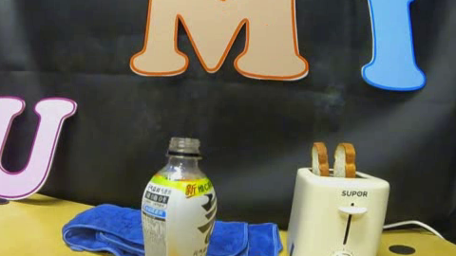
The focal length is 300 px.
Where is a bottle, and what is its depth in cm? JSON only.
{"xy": [180, 196], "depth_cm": 22.6}
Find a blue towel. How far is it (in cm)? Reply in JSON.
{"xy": [104, 229], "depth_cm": 43.0}
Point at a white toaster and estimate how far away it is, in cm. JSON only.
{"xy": [337, 217], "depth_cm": 34.9}
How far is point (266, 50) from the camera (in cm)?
58.6
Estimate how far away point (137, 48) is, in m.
0.638
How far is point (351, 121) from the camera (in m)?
0.561
